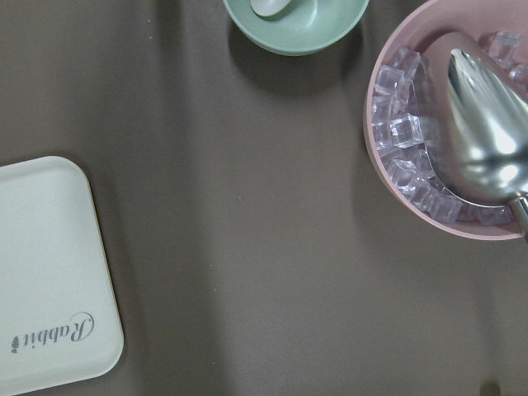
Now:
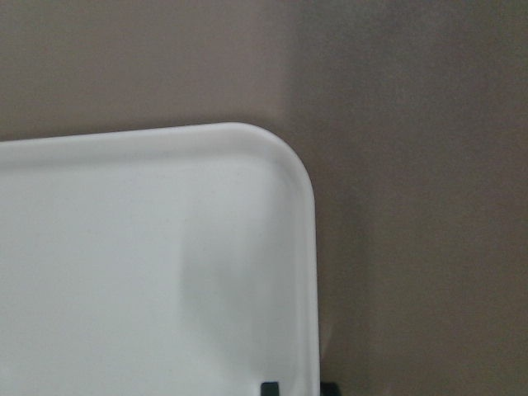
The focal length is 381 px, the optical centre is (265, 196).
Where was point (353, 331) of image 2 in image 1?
[115, 229]
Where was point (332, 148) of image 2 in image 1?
[93, 158]
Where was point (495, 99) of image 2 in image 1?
[150, 131]
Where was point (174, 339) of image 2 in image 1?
[41, 251]
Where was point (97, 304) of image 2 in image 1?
[2, 245]
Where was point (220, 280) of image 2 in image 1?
[57, 222]
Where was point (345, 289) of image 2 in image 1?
[108, 213]
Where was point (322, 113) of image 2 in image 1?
[87, 145]
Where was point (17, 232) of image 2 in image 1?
out of view
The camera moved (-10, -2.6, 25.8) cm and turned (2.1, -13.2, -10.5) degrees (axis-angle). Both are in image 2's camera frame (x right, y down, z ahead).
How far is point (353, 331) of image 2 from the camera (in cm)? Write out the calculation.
Same point in image 1: (115, 229)
Lens distortion: small
Corrected for the turn = (115, 229) rotated by (-2.1, 13.2, 10.5) degrees = (204, 222)
Parallax in x = 204 - 353 = -149 px
Pixels from centre = 204 - 265 = -61 px
Depth = (focal length × move right - pixels from centre × move ahead) / parallax = (381 × (-10) - (-61) × 25.8) / (-149) = (-3810 - (-1573.8)) / (-149) = -2236.2 / (-149) = 15.0 cm
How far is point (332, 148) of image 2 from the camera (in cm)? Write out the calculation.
Same point in image 1: (93, 158)
Lens distortion: small
Corrected for the turn = (93, 158) rotated by (-2.1, 13.2, 10.5) degrees = (198, 153)
Parallax in x = 198 - 332 = -134 px
Pixels from centre = 198 - 265 = -67 px
Depth = (focal length × move right - pixels from centre × move ahead) / parallax = (381 × (-10) - (-67) × 25.8) / (-134) = (-3810 - (-1728.6)) / (-134) = -2081.4 / (-134) = 15.5 cm
